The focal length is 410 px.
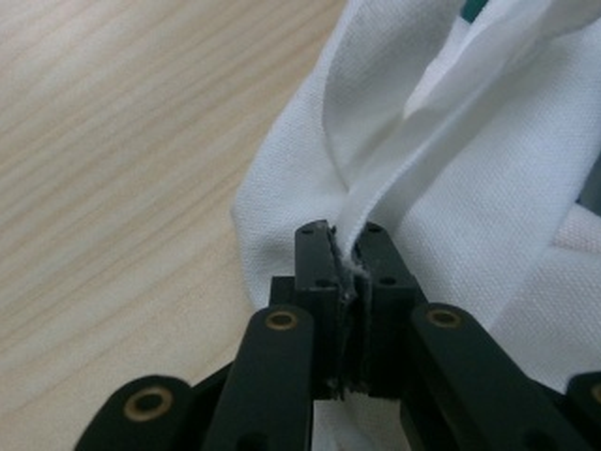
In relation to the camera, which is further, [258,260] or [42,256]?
[42,256]

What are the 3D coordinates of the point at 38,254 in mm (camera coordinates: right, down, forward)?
(-79, 9, 122)

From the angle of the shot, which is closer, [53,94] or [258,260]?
[258,260]

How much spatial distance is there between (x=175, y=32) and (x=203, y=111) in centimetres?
3.5

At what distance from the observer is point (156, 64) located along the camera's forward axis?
0.469 feet

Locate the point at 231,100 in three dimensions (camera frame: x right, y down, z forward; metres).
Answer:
(-0.023, -0.043, 0.139)

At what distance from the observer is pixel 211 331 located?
0.384ft

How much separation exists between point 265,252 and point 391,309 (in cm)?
3.6

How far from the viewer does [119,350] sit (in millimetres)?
115

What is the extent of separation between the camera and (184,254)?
4.86 inches

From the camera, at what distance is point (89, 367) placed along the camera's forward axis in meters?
0.114

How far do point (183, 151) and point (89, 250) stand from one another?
0.042 metres

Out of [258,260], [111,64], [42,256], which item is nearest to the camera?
[258,260]

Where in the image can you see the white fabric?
(395, 177)

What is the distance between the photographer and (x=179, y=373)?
11.4 centimetres

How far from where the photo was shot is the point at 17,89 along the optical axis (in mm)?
139

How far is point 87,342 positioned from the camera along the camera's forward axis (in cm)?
11.6

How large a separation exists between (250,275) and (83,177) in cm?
6.7
